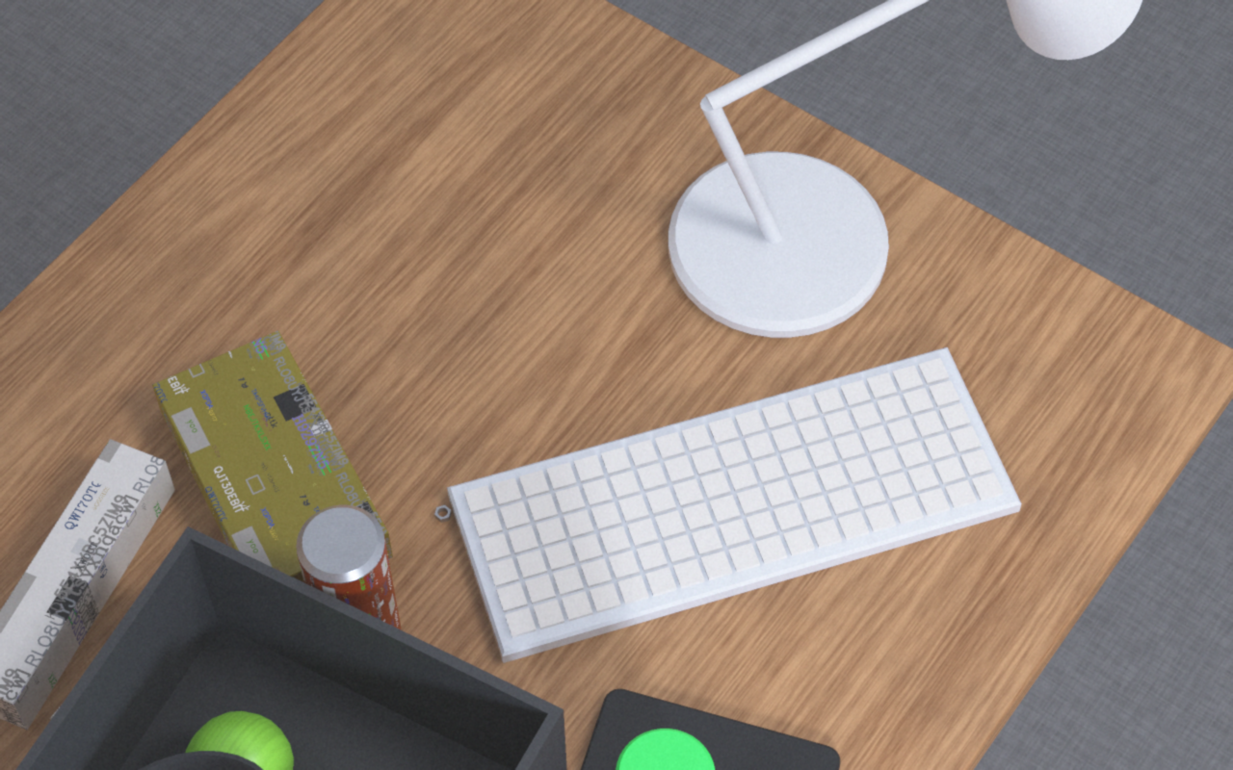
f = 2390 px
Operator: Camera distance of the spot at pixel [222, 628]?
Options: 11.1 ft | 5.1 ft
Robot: 5.1 ft
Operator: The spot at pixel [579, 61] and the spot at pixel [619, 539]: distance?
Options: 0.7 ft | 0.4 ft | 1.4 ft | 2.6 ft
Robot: 1.4 ft
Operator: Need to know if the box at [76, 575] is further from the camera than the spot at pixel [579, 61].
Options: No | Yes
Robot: No
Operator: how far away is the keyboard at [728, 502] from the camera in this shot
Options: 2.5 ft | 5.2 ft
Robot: 5.2 ft
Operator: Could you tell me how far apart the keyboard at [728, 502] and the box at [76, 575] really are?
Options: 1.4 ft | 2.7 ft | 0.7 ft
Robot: 1.4 ft
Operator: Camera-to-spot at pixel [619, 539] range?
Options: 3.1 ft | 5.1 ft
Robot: 5.1 ft
